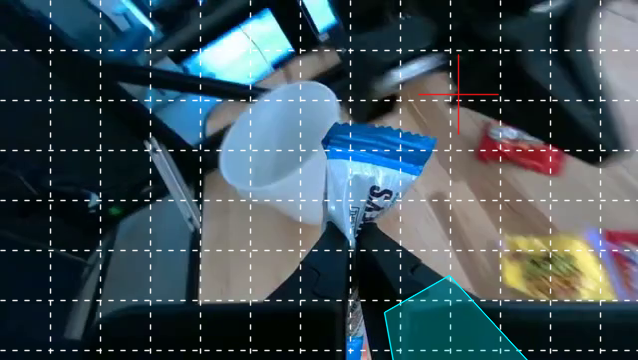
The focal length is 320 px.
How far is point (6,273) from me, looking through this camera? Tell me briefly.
That's 66.7 cm.
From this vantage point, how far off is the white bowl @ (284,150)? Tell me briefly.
I'd estimate 42.6 cm.
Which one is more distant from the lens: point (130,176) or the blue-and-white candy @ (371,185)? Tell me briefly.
Point (130,176) sits farther back.
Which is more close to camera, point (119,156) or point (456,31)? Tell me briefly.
Looks like point (456,31).
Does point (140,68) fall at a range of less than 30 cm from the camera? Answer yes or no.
No.
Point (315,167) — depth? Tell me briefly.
About 30.7 cm.
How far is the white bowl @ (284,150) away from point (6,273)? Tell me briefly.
It's about 69.5 cm.
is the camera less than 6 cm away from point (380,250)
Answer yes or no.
No.
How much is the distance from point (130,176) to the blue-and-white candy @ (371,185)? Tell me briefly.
Approximately 61.3 cm.
